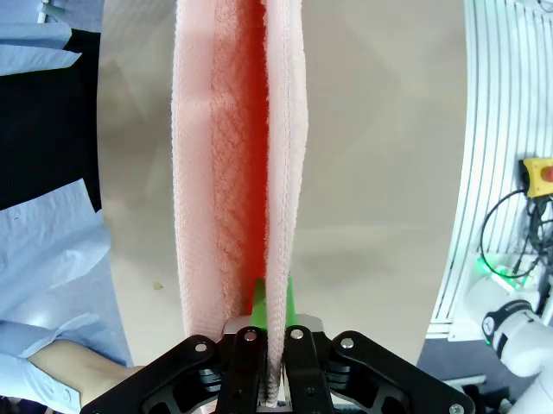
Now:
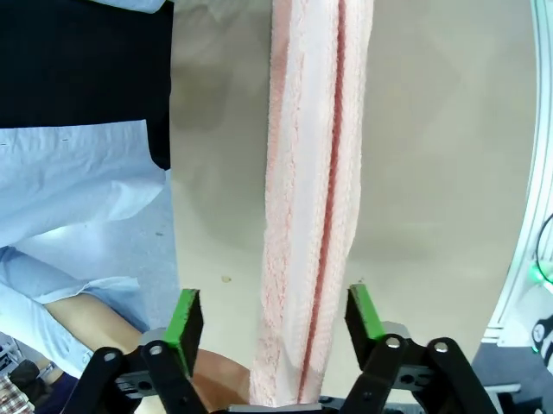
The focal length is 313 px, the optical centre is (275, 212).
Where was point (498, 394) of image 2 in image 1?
[463, 387]
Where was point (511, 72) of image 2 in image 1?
[438, 63]
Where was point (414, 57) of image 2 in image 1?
[332, 53]
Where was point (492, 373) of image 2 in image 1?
[455, 366]
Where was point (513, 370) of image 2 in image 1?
[476, 362]
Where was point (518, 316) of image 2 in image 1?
[467, 310]
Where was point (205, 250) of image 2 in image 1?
[135, 258]
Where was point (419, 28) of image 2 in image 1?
[339, 24]
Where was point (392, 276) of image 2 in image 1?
[321, 276]
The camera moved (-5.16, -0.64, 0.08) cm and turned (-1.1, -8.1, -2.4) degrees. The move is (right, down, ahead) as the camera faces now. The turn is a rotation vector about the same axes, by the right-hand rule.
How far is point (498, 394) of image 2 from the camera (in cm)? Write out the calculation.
Match in image 1: (463, 387)
Lens distortion: too large to triangulate
Depth by eye ≈ 141.4 cm
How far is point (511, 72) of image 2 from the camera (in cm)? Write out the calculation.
Match in image 1: (438, 63)
Lens distortion: too large to triangulate
Depth by eye ≈ 33.8 cm
